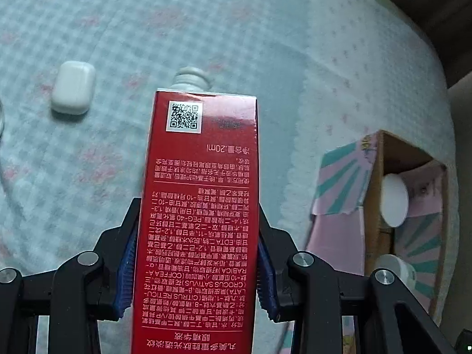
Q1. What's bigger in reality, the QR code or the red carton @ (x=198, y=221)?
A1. red carton

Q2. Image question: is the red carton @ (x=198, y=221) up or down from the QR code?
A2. down

